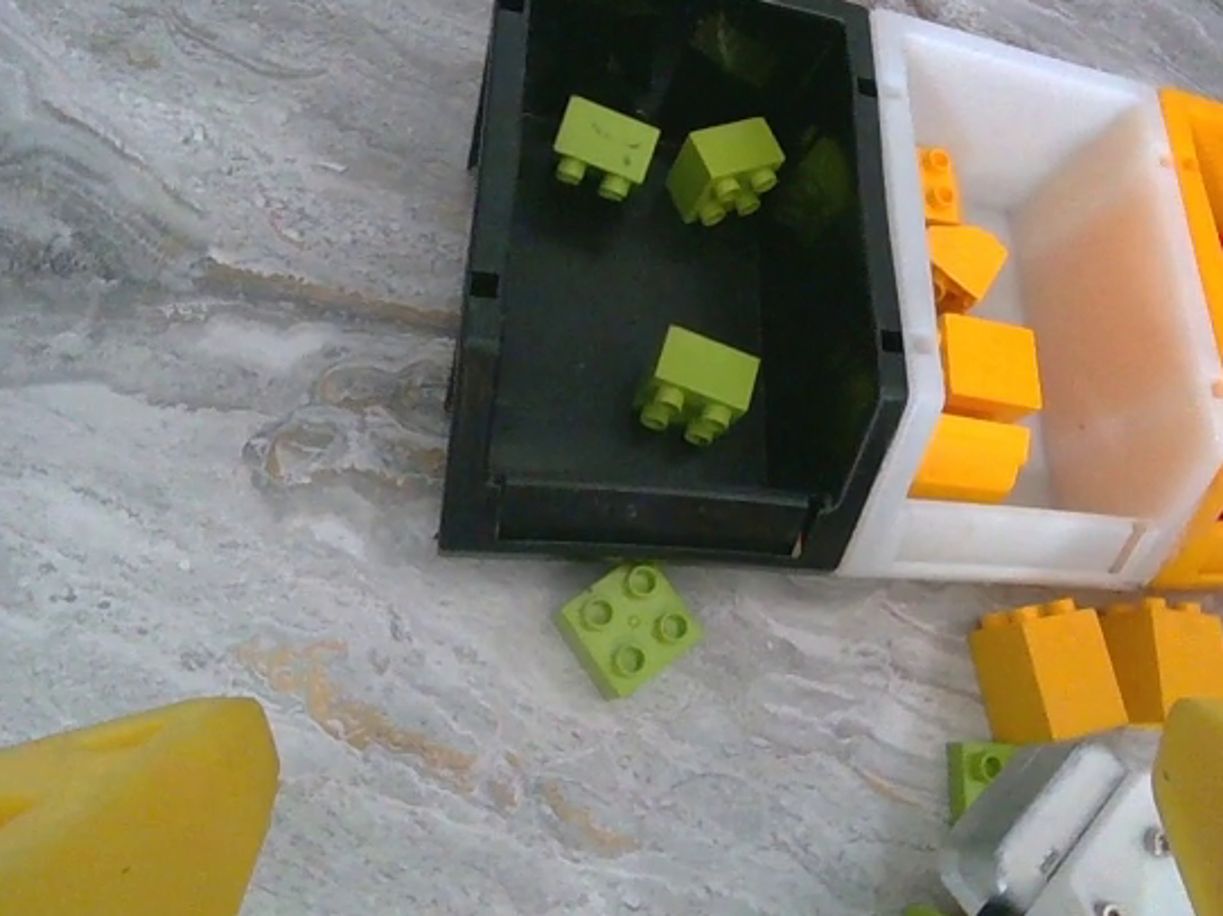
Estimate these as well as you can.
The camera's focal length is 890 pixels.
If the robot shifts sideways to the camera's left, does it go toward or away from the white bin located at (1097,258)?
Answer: away from
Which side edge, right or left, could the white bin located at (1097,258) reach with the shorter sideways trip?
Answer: right
